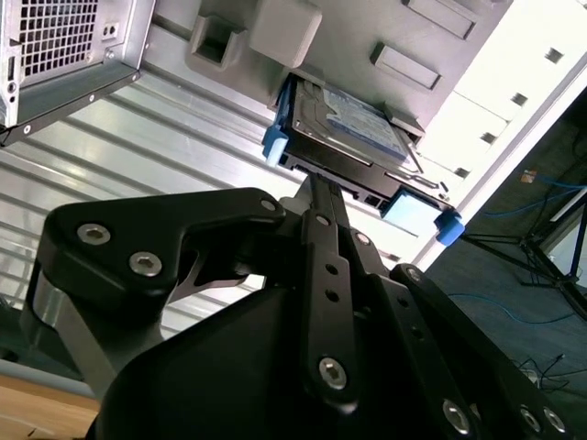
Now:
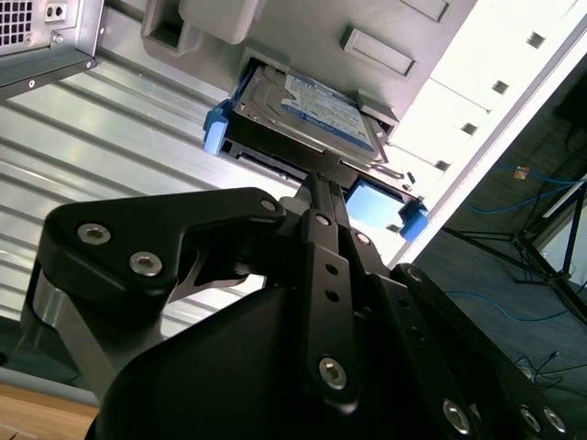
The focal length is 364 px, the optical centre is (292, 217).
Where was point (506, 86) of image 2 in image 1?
[525, 98]
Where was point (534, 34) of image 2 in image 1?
[552, 50]
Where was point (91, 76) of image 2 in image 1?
[134, 88]
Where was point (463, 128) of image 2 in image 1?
[483, 137]
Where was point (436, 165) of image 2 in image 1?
[455, 172]
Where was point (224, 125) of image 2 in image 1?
[285, 141]
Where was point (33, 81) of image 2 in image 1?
[93, 96]
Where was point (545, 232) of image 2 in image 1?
[552, 235]
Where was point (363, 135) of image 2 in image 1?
[397, 146]
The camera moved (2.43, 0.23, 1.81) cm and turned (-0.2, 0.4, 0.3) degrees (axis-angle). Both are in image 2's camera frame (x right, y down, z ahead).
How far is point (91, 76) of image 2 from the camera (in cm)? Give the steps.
In image 1: (134, 88)
Lens distortion: small
Corrected for the turn = (134, 88) rotated by (0.2, -0.4, -0.3) degrees = (130, 87)
Shift in x = 130 - 91 = 39 px
Pixels from centre = 130 - 292 = -162 px
Depth = (focal length · move right - pixels from centre · move ahead) / shift = (364 · 2.43 - (-162) · 1.81) / 39 = (884.52 - (-293.22)) / 39 = 1177.74 / 39 = 30.2 cm
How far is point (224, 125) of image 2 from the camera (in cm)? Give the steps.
In image 1: (285, 141)
Lens distortion: small
Corrected for the turn = (285, 141) rotated by (0.2, -0.4, -0.3) degrees = (282, 140)
Shift in x = 282 - 224 = 58 px
Pixels from centre = 282 - 292 = -10 px
Depth = (focal length · move right - pixels from centre · move ahead) / shift = (364 · 2.43 - (-10) · 1.81) / 58 = (884.52 - (-18.1)) / 58 = 902.62 / 58 = 15.6 cm
